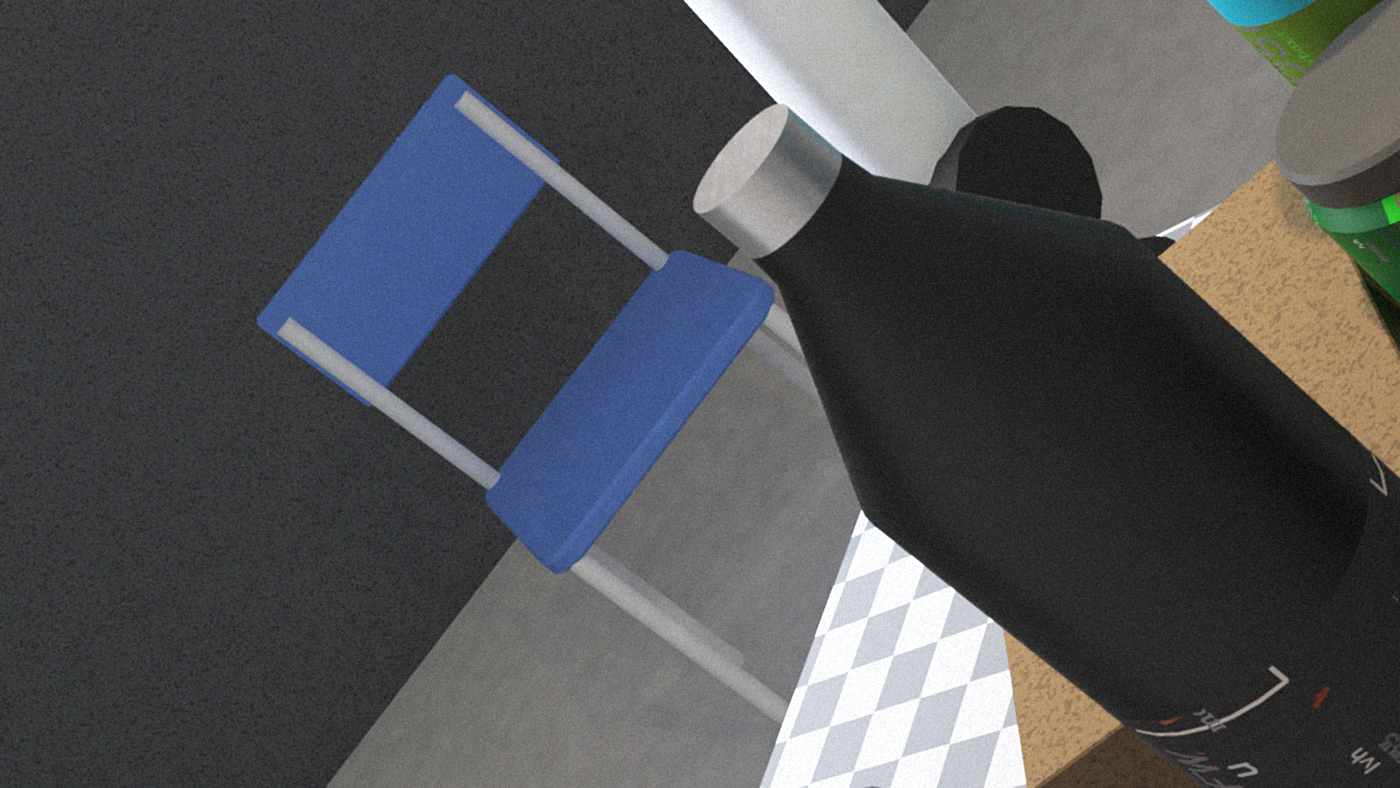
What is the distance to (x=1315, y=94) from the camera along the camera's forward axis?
62.9cm

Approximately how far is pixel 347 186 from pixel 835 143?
319.5cm

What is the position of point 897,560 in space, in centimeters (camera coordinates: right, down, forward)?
(9.2, 7.7, 97.6)

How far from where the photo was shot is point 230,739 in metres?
4.050

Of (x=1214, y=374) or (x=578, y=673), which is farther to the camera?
(x=578, y=673)

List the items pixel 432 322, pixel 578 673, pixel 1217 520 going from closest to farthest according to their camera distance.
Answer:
pixel 1217 520
pixel 432 322
pixel 578 673

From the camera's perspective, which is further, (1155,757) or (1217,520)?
(1155,757)

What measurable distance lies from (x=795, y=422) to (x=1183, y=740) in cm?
294.1

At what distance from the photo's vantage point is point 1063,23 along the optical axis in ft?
11.780

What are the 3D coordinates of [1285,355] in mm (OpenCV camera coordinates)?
(183, -12, 657)

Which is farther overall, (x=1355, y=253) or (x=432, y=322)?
(x=432, y=322)

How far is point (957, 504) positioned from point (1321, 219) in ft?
0.743

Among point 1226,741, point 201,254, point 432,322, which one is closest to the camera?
point 1226,741

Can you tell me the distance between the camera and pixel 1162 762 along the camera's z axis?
61.2 cm

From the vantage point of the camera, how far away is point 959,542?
0.456m

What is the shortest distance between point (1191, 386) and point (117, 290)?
3.601 m

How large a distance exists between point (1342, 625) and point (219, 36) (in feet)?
11.752

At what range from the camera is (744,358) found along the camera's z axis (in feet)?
12.427

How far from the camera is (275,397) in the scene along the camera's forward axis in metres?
3.966

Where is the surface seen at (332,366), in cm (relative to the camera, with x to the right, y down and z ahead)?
(-48.7, -3.6, 278.4)

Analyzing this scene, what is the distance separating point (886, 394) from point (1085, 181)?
1.403 ft

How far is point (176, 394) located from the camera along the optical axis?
3911 mm

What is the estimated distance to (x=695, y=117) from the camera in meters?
4.116
